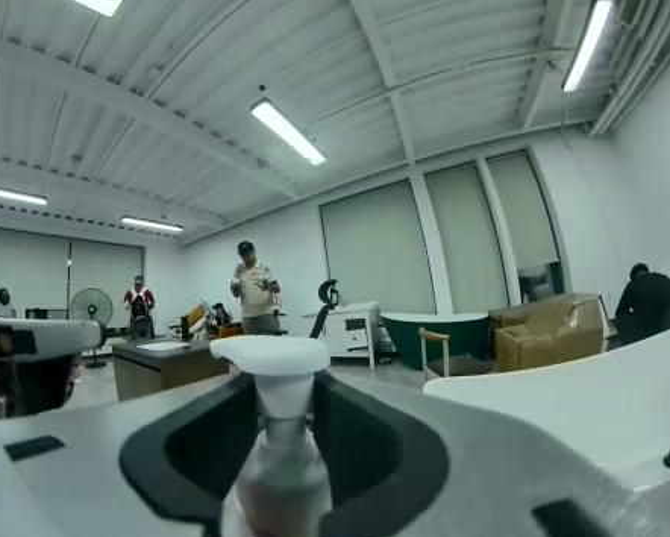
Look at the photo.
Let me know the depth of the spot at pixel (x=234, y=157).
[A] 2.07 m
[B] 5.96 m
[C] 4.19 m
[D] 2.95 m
A
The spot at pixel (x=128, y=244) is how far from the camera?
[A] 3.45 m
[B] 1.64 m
A
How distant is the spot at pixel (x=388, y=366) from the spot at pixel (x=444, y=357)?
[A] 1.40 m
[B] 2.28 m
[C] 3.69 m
A
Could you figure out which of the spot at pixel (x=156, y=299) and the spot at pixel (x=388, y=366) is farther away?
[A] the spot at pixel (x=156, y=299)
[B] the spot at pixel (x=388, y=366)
A
